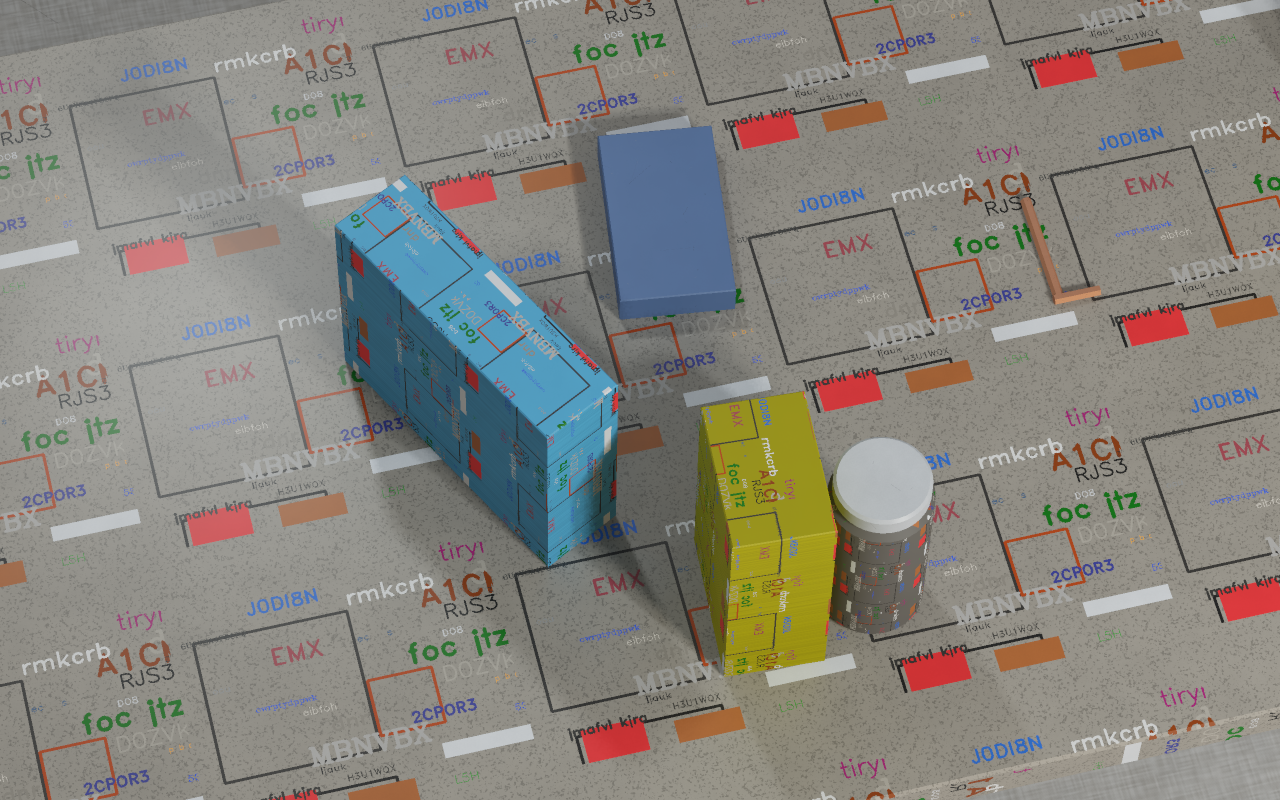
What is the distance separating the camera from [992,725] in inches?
117.48

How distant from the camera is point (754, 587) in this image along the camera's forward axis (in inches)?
114.18

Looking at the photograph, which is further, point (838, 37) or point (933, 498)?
point (838, 37)

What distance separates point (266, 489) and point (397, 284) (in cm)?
19.4

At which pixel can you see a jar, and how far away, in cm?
[880,533], 290.2 cm

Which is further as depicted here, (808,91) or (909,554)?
(808,91)

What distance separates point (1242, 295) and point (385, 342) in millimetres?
565

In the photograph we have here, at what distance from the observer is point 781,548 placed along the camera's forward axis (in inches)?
112.72

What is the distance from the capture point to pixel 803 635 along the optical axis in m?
2.968

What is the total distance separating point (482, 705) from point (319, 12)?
1.742 ft

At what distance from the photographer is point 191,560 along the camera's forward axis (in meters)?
3.034

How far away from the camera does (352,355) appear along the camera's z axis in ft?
10.136

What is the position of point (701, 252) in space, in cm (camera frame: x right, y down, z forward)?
(4.0, -9.5, 312.5)

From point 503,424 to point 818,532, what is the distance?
0.215 m

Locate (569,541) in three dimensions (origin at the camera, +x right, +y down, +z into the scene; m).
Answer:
(-0.044, 0.089, 3.029)

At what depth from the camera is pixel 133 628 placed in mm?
3010

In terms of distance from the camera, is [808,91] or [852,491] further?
[808,91]

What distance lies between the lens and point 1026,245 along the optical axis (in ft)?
10.363
